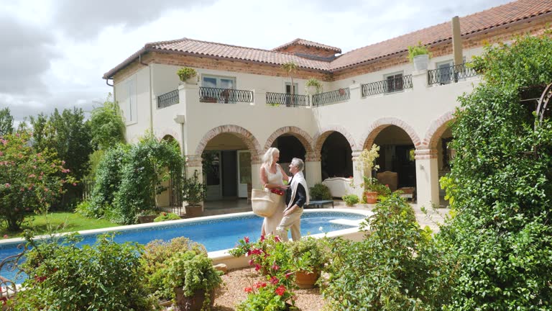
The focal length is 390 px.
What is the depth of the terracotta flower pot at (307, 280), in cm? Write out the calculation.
Edges: (295, 276), (319, 276)
Actual size ≈ 36.0 cm
Size in pixels = 319 - 295 = 24 px
Distance from the camera = focal length × actual size / size in pixels = 390 × 36.0 / 24 = 585.0 cm
